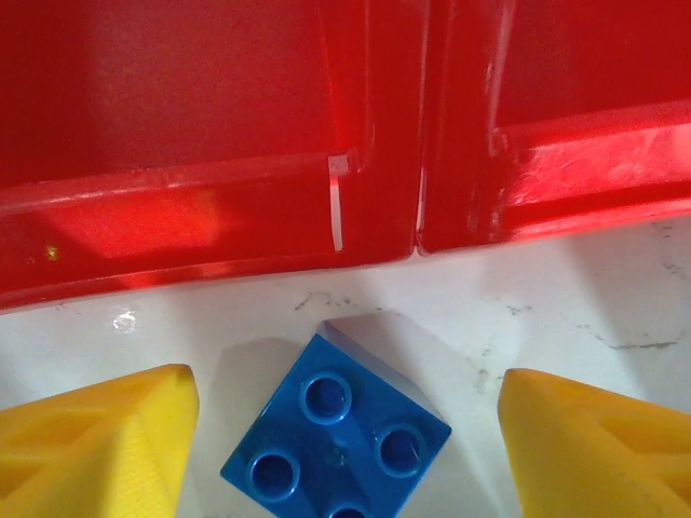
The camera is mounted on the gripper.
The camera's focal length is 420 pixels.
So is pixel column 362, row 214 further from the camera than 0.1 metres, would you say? No.
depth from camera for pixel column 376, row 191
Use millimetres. About 75 millimetres.
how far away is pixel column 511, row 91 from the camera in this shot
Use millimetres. Looks like 121 millimetres.
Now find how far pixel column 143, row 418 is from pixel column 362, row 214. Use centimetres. Best guess: 5.3 centimetres.
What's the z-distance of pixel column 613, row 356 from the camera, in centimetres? It's roughly 11.8 centimetres from the lens.
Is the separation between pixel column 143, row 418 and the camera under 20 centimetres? Yes.
